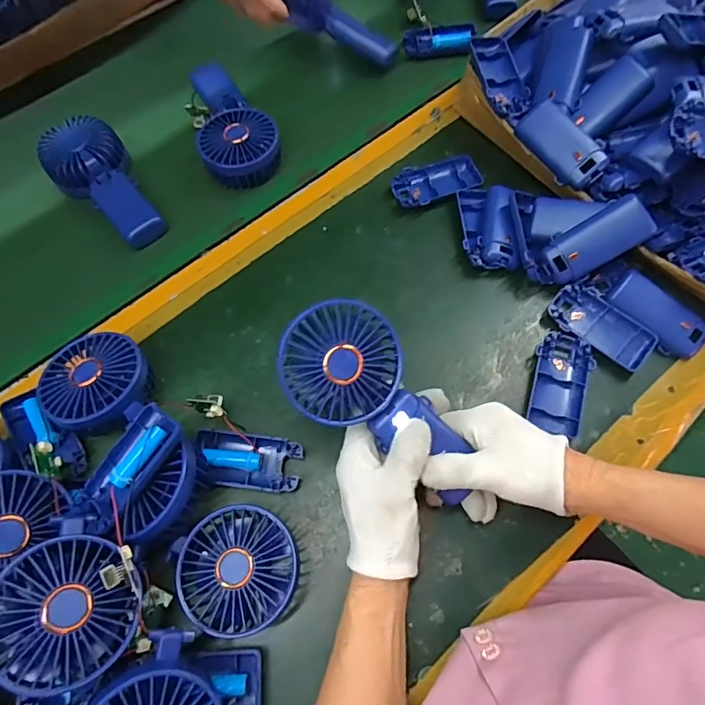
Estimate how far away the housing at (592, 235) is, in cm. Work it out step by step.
Opposite edges: (540, 282), (649, 213)
True span ≈ 12.0 cm
Apparent span = sqrt((649 - 540)^2 + (282 - 213)^2) = 129 px
Focal length ≈ 490 px
Distance from the camera = focal length * true span / apparent span = 490 * 12.0 / 129 = 45.6 cm
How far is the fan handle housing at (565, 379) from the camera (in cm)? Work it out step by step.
Opposite edges: (570, 335), (547, 432)
True span ≈ 9.0 cm
Apparent span = sqrt((570 - 547)^2 + (432 - 335)^2) = 100 px
Distance from the camera = focal length * true span / apparent span = 490 * 9.0 / 100 = 44.1 cm
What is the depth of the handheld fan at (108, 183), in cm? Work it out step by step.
Opposite edges: (59, 124), (149, 244)
True span ≈ 16.3 cm
Apparent span = sqrt((149 - 59)^2 + (244 - 124)^2) = 150 px
Distance from the camera = focal length * true span / apparent span = 490 * 16.3 / 150 = 53.2 cm
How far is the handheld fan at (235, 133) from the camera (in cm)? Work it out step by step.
Opposite edges: (189, 75), (277, 167)
True span ≈ 14.9 cm
Apparent span = sqrt((277 - 189)^2 + (167 - 75)^2) = 127 px
Distance from the camera = focal length * true span / apparent span = 490 * 14.9 / 127 = 57.5 cm
